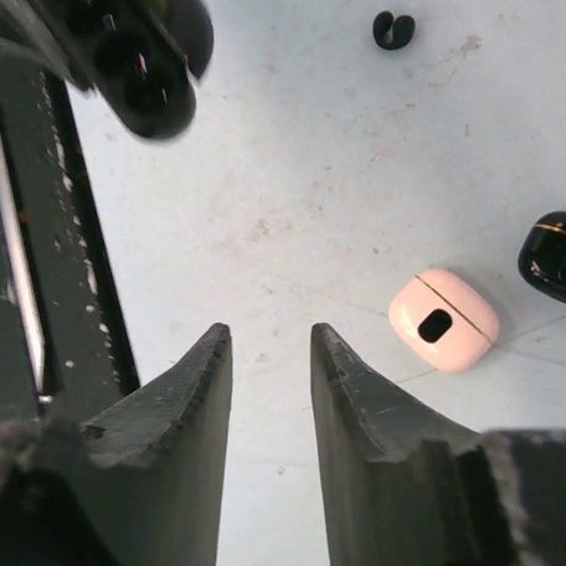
(1) How far across, left or right, is the pink case at (443, 320) from the jaws? Report lengths in inches. Roughly is fine.
Solution: 4 inches right
(2) What is the forward (approach-axis) distance from the jaw tips to the pink case at (443, 320)? Report lengths in inches. Roughly is fine.
Solution: 3 inches
